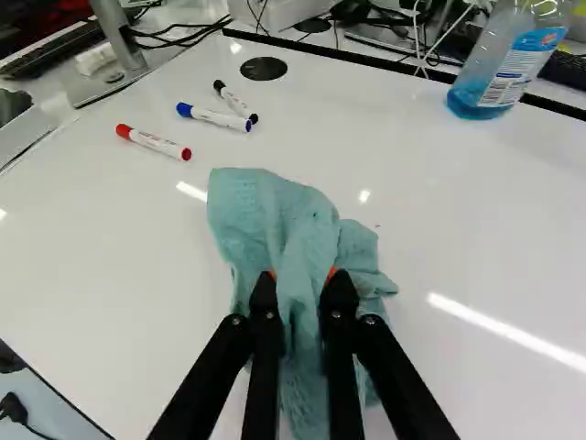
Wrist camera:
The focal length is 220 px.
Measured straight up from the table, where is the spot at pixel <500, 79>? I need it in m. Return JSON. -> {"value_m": 0.061}
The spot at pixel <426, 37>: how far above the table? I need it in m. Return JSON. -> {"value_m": 0.034}
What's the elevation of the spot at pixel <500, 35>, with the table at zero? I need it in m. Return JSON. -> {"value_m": 0.103}
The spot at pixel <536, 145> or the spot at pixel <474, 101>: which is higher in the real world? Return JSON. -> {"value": "spot at pixel <474, 101>"}
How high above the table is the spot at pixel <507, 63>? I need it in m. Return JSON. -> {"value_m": 0.080}
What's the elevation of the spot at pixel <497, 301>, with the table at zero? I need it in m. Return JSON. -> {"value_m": 0.000}
